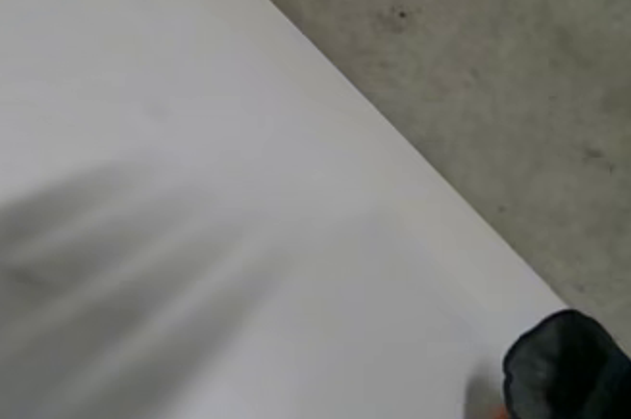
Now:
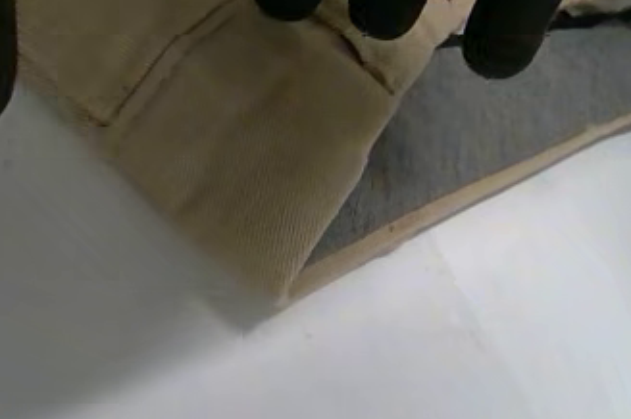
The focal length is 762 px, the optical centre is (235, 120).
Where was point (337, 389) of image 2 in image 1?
out of view
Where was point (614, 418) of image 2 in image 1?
out of view
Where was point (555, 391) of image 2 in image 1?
out of view
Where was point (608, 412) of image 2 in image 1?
out of view
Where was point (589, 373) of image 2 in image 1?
out of view
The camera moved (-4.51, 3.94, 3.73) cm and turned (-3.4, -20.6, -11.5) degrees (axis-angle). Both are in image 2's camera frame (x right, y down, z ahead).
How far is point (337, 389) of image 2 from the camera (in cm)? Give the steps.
In image 1: out of view, so can't triangulate
Depth ≈ 14.1 cm
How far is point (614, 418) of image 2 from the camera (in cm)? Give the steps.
In image 1: out of view, so can't triangulate
Depth ≈ 18.8 cm
